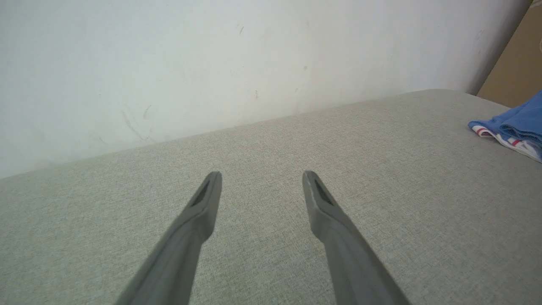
Query: Is the point at (233, 98) further back in the scene than the pale scuffed wall seen at (211, 63)? Reply YES or NO.
Result: YES.
Query: Is the point at (117, 194) further back in the scene than the point at (86, 173)? Reply YES or NO.
Result: NO.
Query: Is the point at (316, 64) further back in the scene than the point at (102, 199)? Reply YES or NO.
Result: YES.
Query: Is the point at (396, 122) further back in the scene than the point at (231, 60)? Reply YES or NO.
Result: NO.
Query: How distant is the pale scuffed wall seen at (211, 63) from the point at (233, 98) in cm? Digits only.
Result: 8.6
